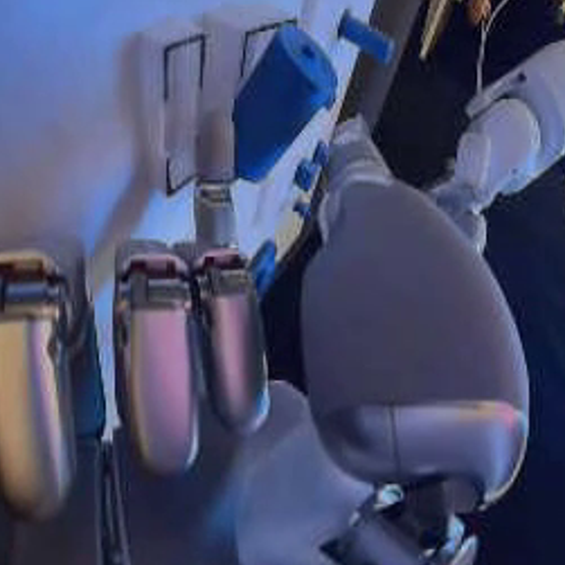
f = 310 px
Query: Please estimate how far the blue peg at column 365, row 39 lies from the blue block at column 282, row 97. (Unit: cm) Format: JSON
Result: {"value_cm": 13.1}
Query: Which of the two, the blue block at column 282, row 97 or the blue peg at column 365, row 39, is further from the camera? Format: JSON
Result: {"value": "blue peg"}
Query: Let me know how far beyond the spot at pixel column 84, row 66 the spot at pixel column 482, row 181 sits along the viewing direction. (Unit: cm) Format: JSON
Result: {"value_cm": 23.4}
Query: Check: the spot at pixel column 255, row 34 nearer than 20 centimetres to camera? Format: JSON
Result: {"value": true}
Query: Can you measure the spot at pixel column 84, row 66 to the spot at pixel column 482, row 181? (Unit: cm) Format: JSON
Result: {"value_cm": 37.7}
Query: Measured from the camera, is the spot at pixel column 52, row 129 farther than the spot at pixel column 259, row 61? Format: JSON
Result: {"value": false}
Query: Length of the straight line joining the spot at pixel column 30, row 212 and the spot at pixel column 259, row 61? (Unit: cm) Format: JSON
Result: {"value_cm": 9.4}
Query: The spot at pixel column 149, row 32 — depth? (Unit: cm) Format: JSON
Result: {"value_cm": 7.8}
